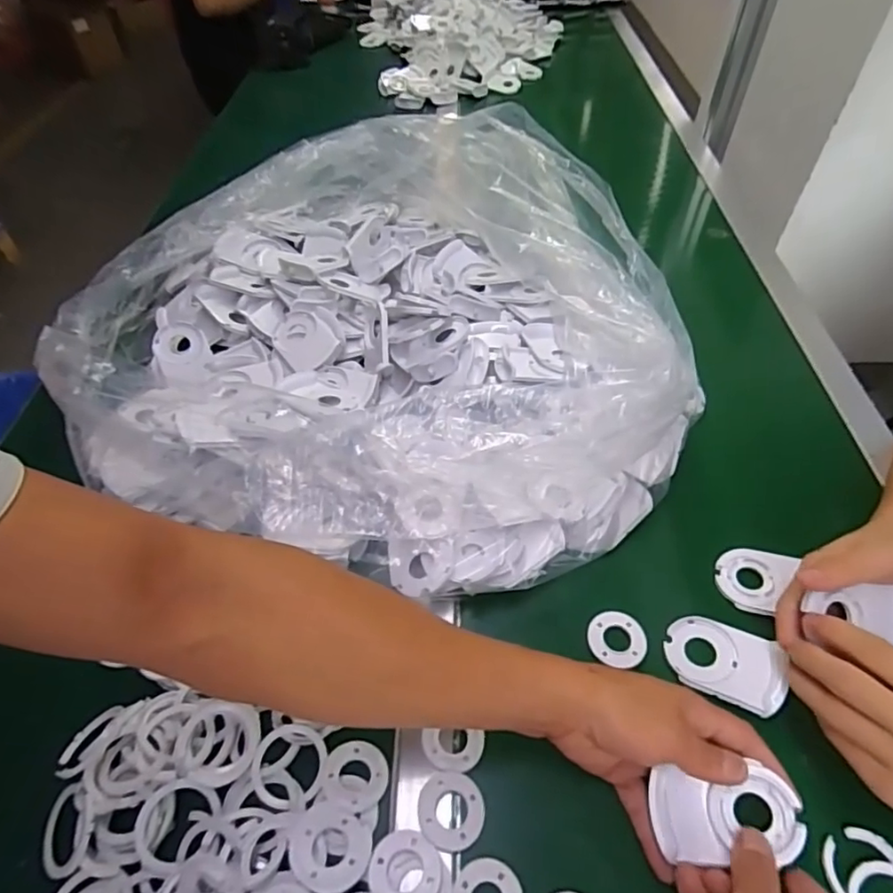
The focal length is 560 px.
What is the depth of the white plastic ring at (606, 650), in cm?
44.6
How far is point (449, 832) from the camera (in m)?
0.37
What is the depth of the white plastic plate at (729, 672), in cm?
43.0
